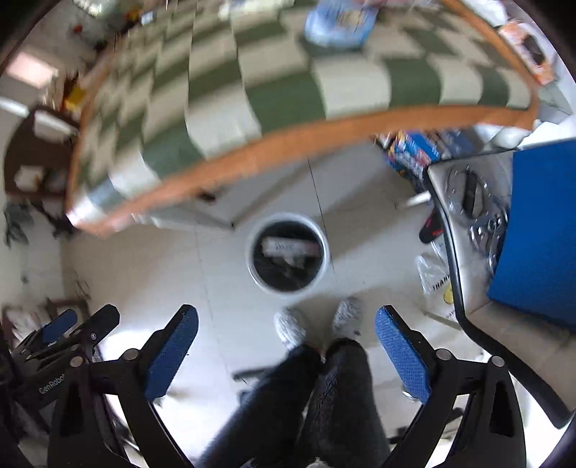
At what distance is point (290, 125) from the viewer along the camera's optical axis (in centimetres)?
21.6

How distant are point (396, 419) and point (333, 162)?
1.322m

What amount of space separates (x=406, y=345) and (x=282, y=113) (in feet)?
0.739

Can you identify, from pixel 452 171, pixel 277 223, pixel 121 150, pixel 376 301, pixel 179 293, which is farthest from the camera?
pixel 179 293

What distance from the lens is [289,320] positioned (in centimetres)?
85.3

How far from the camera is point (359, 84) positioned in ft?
0.572

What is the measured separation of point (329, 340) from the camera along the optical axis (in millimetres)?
863

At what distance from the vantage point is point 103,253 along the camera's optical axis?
1.179 meters

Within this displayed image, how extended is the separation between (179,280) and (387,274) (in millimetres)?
979

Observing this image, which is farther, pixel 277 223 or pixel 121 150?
pixel 277 223

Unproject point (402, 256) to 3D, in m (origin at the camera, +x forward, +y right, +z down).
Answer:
(0.822, 0.478, 0.045)

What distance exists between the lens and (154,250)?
3.497 feet

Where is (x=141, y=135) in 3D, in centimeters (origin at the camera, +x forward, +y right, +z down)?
(22.3, -19.4, -14.7)

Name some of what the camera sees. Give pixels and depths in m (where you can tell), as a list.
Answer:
- blue packet (338, 21)
- plastic bag (437, 284): 0.696 m

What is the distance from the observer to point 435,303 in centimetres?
71.1

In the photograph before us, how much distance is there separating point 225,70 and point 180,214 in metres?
0.464

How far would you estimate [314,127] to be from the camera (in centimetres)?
22.0

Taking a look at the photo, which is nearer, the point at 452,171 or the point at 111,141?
the point at 111,141
